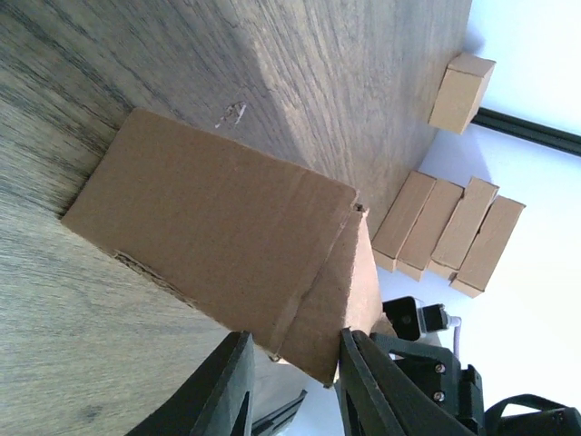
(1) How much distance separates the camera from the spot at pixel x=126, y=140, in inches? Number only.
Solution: 5.0
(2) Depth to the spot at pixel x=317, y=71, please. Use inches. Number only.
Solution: 9.2
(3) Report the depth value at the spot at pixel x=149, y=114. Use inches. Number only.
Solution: 5.0
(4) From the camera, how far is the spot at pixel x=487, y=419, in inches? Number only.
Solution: 10.4
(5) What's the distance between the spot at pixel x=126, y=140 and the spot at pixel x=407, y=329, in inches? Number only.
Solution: 11.0
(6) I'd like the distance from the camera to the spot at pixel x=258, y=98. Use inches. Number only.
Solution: 7.6
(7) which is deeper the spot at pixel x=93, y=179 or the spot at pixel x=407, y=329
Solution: spot at pixel x=407, y=329
